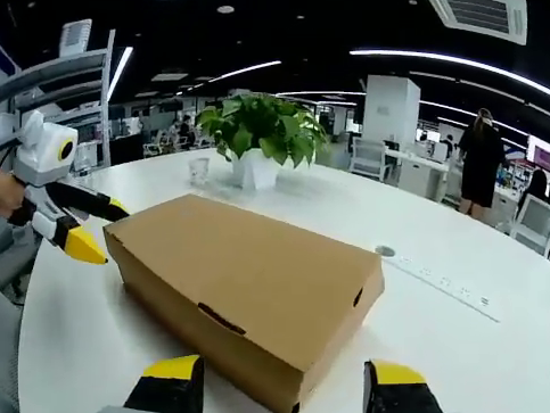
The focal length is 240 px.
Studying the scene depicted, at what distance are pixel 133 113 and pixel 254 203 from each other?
22.581ft

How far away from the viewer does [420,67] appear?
12.006 feet

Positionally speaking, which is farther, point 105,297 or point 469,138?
point 469,138

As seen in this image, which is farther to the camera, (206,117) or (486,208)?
(486,208)

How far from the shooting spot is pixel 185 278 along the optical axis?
16.6 centimetres

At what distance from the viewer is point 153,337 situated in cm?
20.7

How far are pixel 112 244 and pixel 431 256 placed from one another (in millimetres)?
535

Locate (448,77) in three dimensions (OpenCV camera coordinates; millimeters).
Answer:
(3444, -2872, 3486)

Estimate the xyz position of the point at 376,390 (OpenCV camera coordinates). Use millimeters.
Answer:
(36, 62, 59)

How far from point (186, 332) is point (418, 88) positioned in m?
6.437

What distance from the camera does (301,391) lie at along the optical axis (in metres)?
0.110

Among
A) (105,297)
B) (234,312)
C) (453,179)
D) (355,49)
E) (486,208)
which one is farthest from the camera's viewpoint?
(355,49)

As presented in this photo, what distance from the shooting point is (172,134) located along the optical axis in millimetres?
5330

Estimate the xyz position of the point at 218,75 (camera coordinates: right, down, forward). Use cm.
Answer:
(-149.3, -354.8, 561.4)

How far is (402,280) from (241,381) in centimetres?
28.9

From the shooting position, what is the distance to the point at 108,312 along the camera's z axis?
23.0cm

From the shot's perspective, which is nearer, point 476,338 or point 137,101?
point 476,338

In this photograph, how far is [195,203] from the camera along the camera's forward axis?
1.043 ft

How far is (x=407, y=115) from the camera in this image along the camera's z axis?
4510mm

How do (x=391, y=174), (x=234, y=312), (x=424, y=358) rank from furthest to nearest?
1. (x=391, y=174)
2. (x=424, y=358)
3. (x=234, y=312)

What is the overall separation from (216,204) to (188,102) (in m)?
7.036

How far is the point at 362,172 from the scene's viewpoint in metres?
3.079

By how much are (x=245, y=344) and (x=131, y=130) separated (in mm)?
6411
